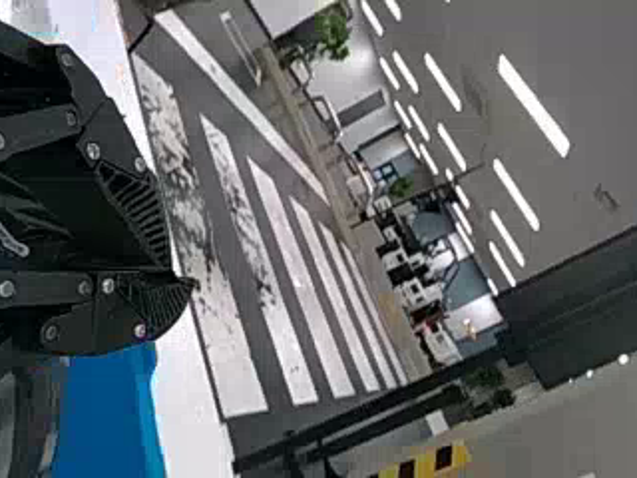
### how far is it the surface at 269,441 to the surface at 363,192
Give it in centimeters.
631.9 cm

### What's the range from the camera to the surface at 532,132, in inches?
186.4 in

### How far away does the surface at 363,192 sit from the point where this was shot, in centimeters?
801.0 cm

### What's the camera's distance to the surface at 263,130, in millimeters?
5202 mm

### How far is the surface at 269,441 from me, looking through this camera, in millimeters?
2056 mm

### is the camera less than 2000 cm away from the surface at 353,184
yes

